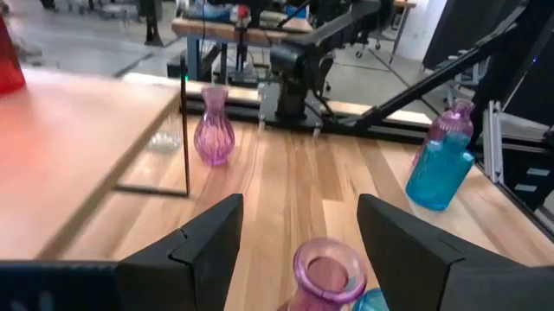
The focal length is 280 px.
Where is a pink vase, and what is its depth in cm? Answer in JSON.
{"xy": [214, 134], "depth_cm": 40.5}
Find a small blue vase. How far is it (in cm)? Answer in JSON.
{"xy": [445, 163], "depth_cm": 38.2}
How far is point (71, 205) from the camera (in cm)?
13.8
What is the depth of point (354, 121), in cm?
56.7
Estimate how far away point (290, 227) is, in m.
0.34
